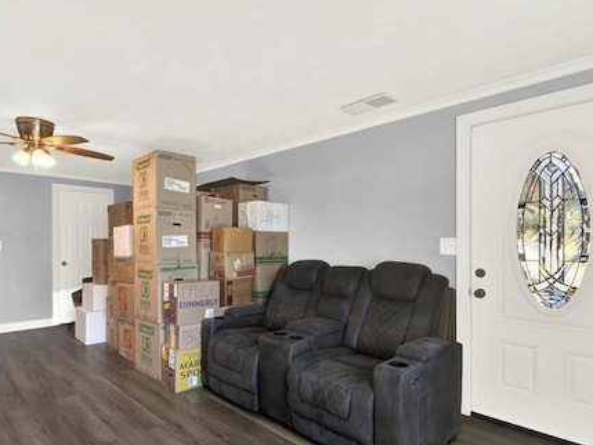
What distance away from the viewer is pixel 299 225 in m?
3.93

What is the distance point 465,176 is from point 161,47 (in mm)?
2175

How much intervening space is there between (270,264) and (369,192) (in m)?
1.26

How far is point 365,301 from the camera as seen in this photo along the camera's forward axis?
2876 millimetres

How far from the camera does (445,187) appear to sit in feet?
9.47

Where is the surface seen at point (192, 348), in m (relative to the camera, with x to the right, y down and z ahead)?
(-0.90, 1.10, 3.10)

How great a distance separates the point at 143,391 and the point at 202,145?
8.26 ft

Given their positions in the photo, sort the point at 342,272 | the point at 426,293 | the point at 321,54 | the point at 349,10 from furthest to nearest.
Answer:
the point at 342,272, the point at 426,293, the point at 321,54, the point at 349,10

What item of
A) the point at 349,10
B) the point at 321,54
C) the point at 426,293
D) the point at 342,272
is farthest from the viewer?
the point at 342,272

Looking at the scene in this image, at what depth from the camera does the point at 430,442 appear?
6.71ft

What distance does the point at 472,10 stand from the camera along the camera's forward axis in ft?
6.01

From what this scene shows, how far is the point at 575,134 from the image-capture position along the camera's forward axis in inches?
94.9

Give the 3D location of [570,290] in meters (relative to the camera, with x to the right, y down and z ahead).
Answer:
(1.68, 0.43, 2.39)

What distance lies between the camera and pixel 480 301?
2703 millimetres

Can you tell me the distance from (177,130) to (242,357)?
2139mm

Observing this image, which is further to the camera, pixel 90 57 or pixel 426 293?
pixel 426 293

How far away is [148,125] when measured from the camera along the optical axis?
3278 millimetres

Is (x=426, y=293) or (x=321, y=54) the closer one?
(x=321, y=54)

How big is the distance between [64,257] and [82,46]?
445cm

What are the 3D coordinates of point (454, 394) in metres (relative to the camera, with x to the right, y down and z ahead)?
(0.97, 1.07, 2.31)

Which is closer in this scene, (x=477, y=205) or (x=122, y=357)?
(x=477, y=205)

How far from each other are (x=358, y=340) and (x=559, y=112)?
1969 mm

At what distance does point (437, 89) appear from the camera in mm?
2728
